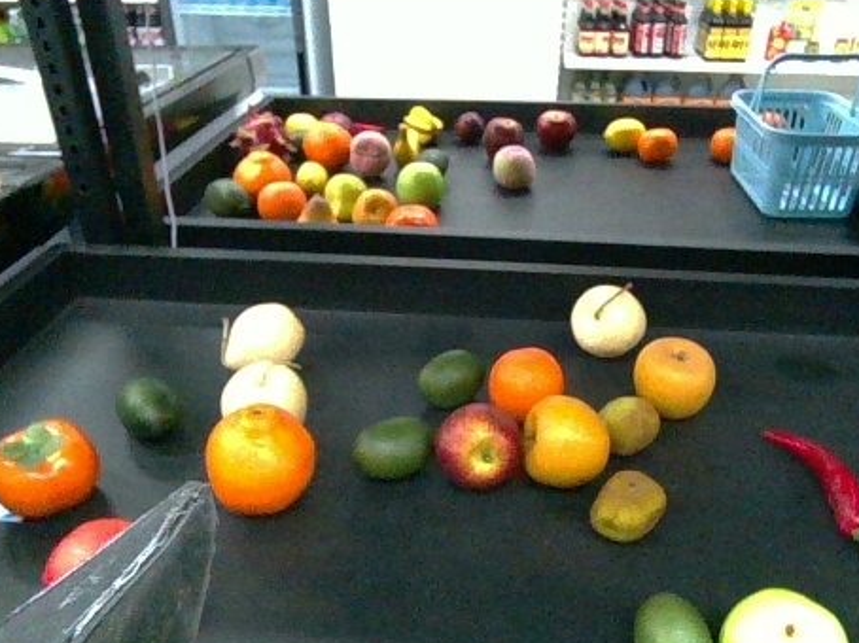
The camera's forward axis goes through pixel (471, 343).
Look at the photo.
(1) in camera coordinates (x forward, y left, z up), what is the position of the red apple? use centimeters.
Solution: (68.9, -0.9, -9.0)
